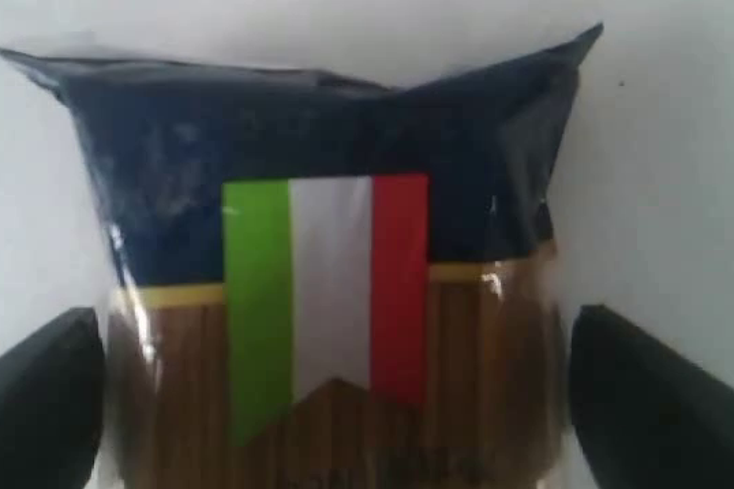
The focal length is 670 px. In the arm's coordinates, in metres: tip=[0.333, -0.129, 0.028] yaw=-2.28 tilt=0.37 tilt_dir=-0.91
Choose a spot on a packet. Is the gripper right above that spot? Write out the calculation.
Packet: at (332, 290)
Going straight down, the gripper lands at: (340, 353)
Offset right in the image ≈ -0.002 m
Offset up in the image ≈ 0.015 m
Image right, in the arm's axes = (cos(yaw), sin(yaw)) = (cos(-2.28), sin(-2.28)) = (-0.651, -0.759)
Image up, in the arm's axes = (-sin(yaw), cos(yaw)) = (0.759, -0.651)
Move = offset right × image right + offset up × image up = -0.002 × (-0.651, -0.759) + 0.015 × (0.759, -0.651) = (0.013, -0.008) m
New position = tip + move = (0.333, -0.129) + (0.013, -0.008) = (0.346, -0.137) m
Length of the move = √(0.013² + (-0.008)²) = 0.015 m
Lined up (within 0.02 m)? 0.015 < 0.02, so yes
